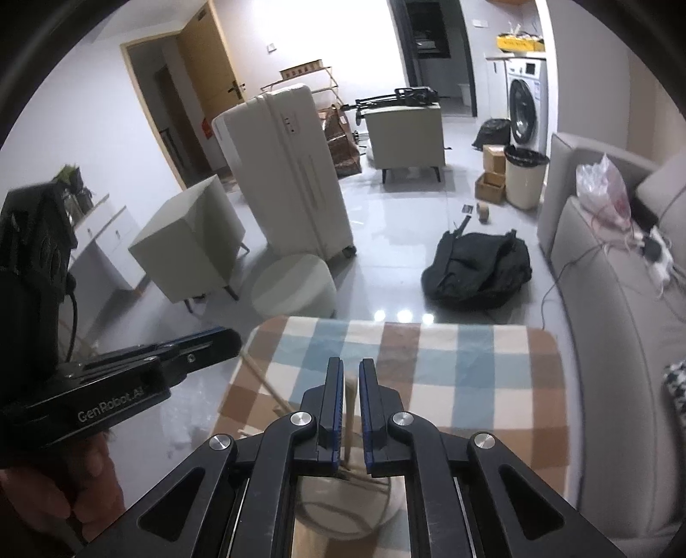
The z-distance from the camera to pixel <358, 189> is 158.1 cm.
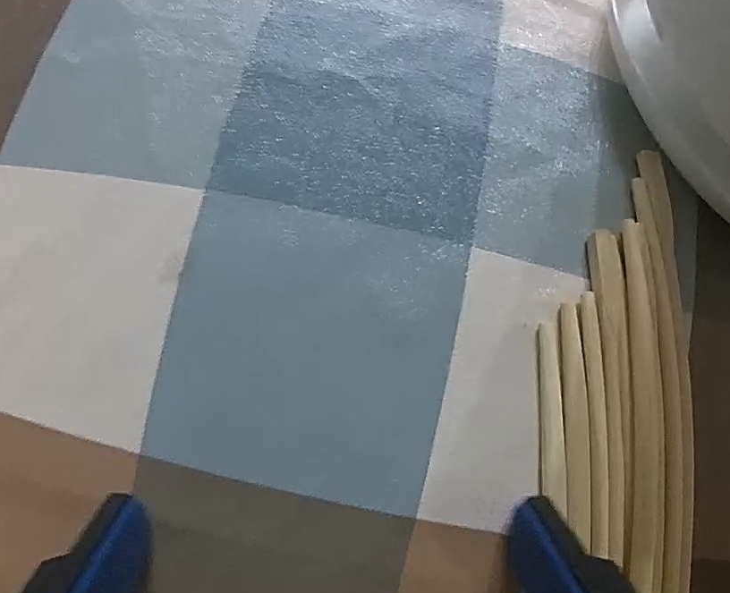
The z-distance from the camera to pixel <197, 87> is 13.5 cm.
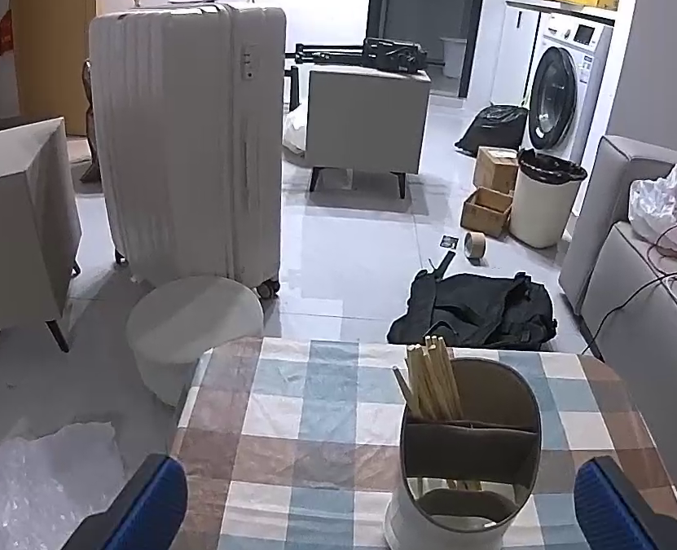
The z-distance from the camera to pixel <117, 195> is 121.0 cm.
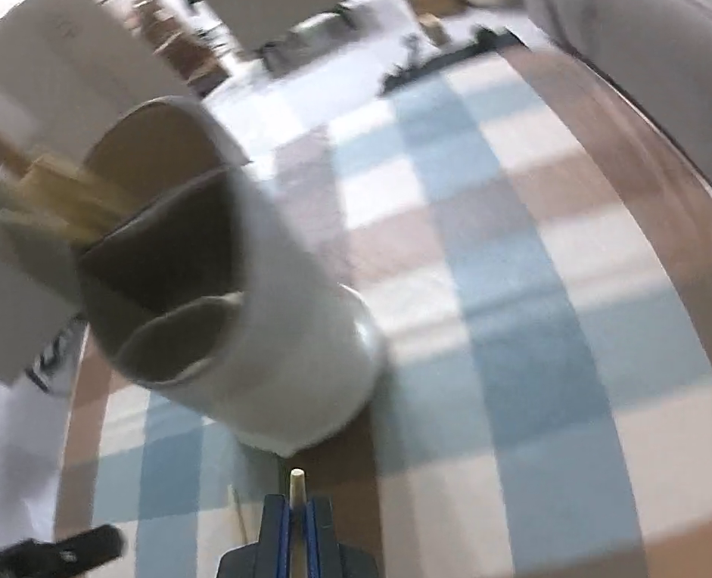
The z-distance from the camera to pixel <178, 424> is 32.2 cm.
